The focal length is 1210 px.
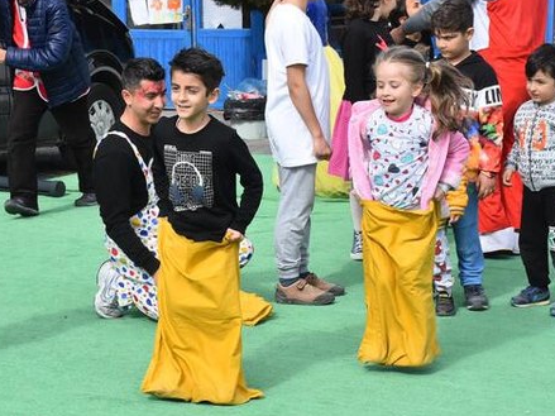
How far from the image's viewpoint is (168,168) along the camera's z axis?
15.0 feet

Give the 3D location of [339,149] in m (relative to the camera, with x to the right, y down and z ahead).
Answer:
(0.32, -0.31, 6.36)

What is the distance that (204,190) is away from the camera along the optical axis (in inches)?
177

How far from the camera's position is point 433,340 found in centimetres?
487

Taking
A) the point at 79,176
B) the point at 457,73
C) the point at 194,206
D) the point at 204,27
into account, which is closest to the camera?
the point at 194,206

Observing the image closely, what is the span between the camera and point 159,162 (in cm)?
464

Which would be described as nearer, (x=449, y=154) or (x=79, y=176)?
(x=449, y=154)

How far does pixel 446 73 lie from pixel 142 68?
1.34 metres

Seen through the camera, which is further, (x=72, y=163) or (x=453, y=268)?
(x=72, y=163)

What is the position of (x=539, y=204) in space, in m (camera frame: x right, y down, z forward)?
(1.26, -0.02, 5.91)

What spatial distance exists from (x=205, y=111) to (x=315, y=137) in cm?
130

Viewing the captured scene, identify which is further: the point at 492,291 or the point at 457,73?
the point at 492,291

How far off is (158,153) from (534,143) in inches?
80.5

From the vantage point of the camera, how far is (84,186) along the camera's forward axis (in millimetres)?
8902

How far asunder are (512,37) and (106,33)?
15.0 feet

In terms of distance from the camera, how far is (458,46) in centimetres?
606

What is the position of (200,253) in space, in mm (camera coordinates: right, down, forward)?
(-286, 169, 4489)

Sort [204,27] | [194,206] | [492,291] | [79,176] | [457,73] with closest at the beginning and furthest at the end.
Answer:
1. [194,206]
2. [457,73]
3. [492,291]
4. [79,176]
5. [204,27]

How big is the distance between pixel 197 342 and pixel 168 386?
200mm

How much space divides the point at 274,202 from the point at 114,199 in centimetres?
401

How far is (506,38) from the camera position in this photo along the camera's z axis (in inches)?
265

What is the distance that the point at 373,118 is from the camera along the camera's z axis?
16.4ft

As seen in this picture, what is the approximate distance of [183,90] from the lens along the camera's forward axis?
4483 millimetres
